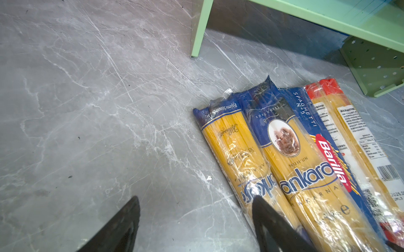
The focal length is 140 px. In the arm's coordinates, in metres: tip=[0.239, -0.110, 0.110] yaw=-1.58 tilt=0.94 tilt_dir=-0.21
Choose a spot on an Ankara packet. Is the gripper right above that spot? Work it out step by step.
Ankara packet: pixel (236, 153)
Where the gripper would land: (174, 200)
Offset right in the image: about 0.076 m
Offset up in the image: about 0.054 m
Image right, in the arm's axes = (cos(yaw), sin(yaw)) = (cos(-1.58), sin(-1.58)) = (-0.009, -1.000)
Image up, in the arm's axes = (-sin(yaw), cos(yaw)) = (1.000, -0.009)
Move = offset right * image right + offset up * image up = 0.076 * (-0.009, -1.000) + 0.054 * (1.000, -0.009) = (0.053, -0.076) m
Target = tip + move = (0.239, -0.110) + (0.053, -0.076) = (0.292, -0.186) m
Length of the move = sqrt(0.053^2 + (-0.076)^2) = 0.093 m
Lined up (within 0.02 m)? 0.093 >= 0.02, so no
